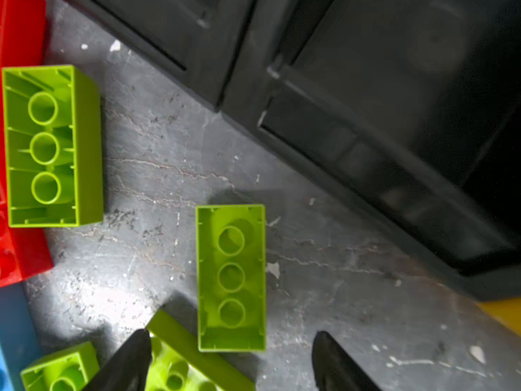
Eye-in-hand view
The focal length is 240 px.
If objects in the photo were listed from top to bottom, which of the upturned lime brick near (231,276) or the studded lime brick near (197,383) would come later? The studded lime brick
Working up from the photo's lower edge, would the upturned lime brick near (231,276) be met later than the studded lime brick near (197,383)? Yes
